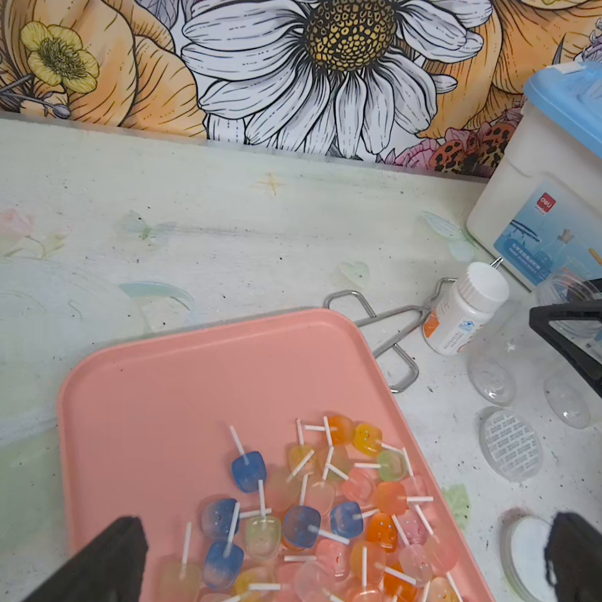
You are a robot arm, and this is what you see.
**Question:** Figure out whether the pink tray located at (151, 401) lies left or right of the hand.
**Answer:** Should be left.

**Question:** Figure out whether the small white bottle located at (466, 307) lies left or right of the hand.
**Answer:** Should be right.

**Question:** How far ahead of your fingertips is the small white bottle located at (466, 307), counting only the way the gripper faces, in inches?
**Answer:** 10.2 in.

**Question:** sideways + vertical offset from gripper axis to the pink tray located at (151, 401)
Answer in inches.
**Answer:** Aligning the claw with the pink tray located at (151, 401) in the gripper's frame takes 5.3 in left and 3.7 in down.

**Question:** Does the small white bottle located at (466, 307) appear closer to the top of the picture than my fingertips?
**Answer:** Yes.

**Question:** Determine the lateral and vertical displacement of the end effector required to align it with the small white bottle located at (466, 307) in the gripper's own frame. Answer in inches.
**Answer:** Move the gripper 3.9 in right and 3.0 in down.

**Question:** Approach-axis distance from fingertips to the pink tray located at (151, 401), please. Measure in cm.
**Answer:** Around 16.2 cm forward.

